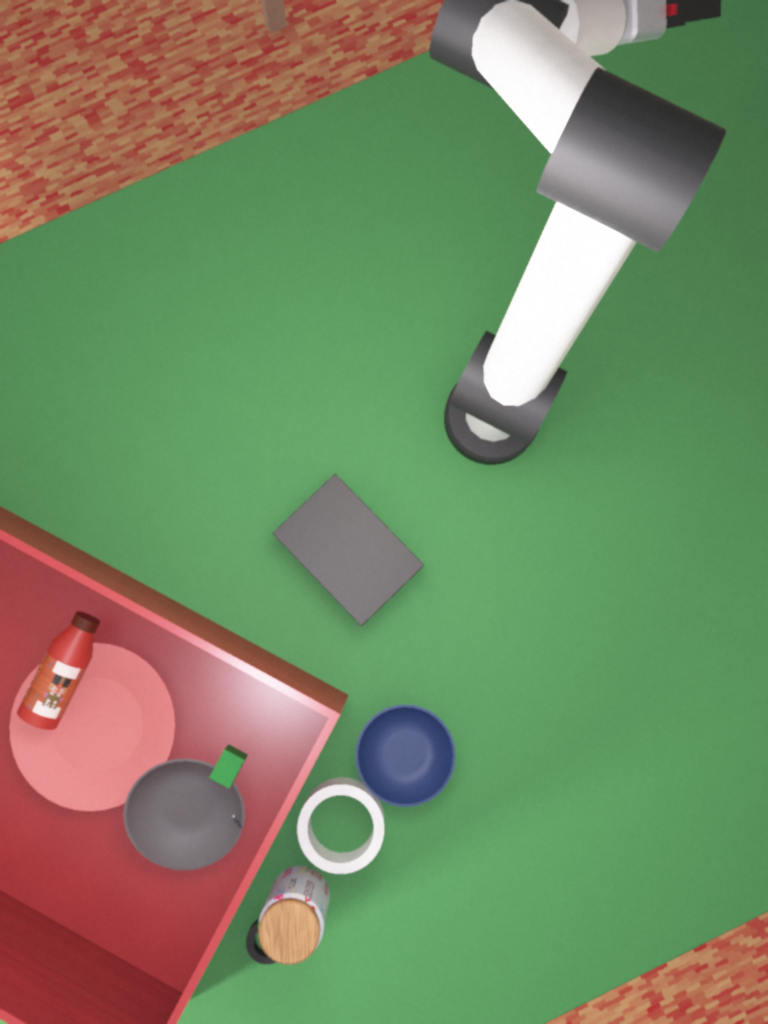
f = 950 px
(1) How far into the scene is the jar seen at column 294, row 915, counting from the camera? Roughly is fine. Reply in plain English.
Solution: Depth: 99 cm.
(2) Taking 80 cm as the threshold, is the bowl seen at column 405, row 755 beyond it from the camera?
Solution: yes
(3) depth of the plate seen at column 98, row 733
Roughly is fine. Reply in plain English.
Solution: Maybe 113 cm.
